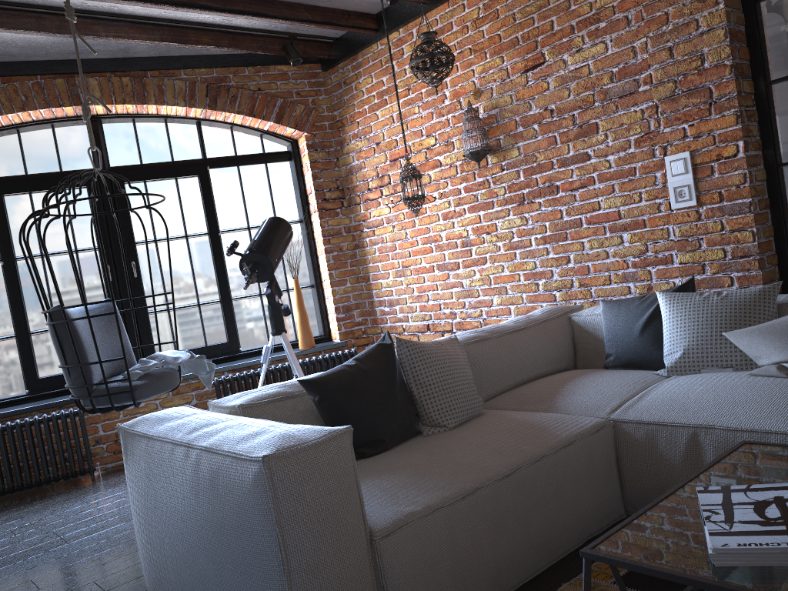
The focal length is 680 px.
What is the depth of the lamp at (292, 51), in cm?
472.4
